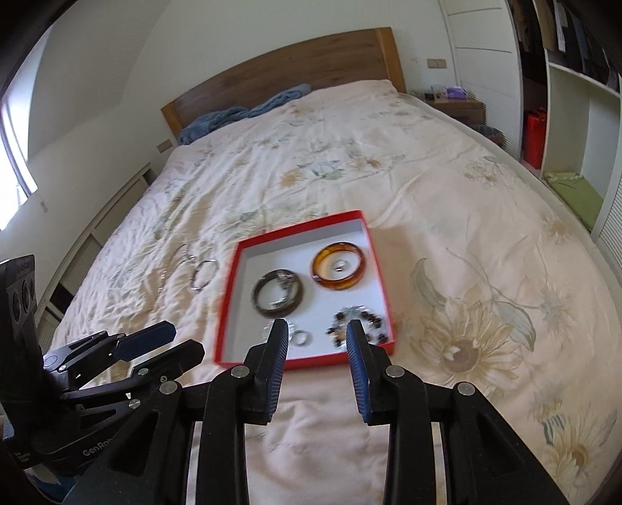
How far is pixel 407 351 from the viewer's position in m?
0.232

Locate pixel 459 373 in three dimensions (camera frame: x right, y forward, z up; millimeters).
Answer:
(144, 194, -110)

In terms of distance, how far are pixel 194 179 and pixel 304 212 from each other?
0.701 m

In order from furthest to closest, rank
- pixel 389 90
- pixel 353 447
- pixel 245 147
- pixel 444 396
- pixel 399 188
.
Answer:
pixel 389 90 > pixel 245 147 > pixel 399 188 > pixel 353 447 > pixel 444 396

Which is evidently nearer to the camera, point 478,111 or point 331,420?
point 331,420

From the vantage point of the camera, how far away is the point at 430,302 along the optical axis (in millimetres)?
254

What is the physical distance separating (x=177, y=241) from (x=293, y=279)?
35.5 centimetres

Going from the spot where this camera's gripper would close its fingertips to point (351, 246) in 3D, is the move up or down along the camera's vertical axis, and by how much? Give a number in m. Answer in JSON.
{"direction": "up", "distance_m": 0.063}

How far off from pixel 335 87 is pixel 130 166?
1814mm

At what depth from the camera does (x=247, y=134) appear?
1.036 meters

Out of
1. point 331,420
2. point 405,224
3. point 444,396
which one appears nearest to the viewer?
point 444,396

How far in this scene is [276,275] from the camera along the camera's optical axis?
13.84 inches

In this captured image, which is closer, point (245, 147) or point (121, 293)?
point (121, 293)

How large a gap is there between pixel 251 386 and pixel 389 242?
29.8cm

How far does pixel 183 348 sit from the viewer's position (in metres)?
0.133

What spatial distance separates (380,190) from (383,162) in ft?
0.441

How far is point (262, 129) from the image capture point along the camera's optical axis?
102.8 centimetres

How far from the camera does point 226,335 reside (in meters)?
0.287

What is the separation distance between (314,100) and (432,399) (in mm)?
1410

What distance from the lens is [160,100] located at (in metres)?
1.310

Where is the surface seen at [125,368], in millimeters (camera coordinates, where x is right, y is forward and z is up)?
(-365, 319, -198)

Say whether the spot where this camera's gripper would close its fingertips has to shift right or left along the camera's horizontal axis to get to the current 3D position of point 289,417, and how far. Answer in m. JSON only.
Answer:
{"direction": "left", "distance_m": 0.030}

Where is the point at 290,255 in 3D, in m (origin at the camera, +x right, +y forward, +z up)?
(-0.040, 0.373, 0.015)

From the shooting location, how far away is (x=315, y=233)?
367 millimetres

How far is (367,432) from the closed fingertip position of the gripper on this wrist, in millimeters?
143

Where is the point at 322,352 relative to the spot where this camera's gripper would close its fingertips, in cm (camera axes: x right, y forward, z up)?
(0.6, 13.1, -6.2)

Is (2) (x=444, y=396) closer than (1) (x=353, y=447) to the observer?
Yes
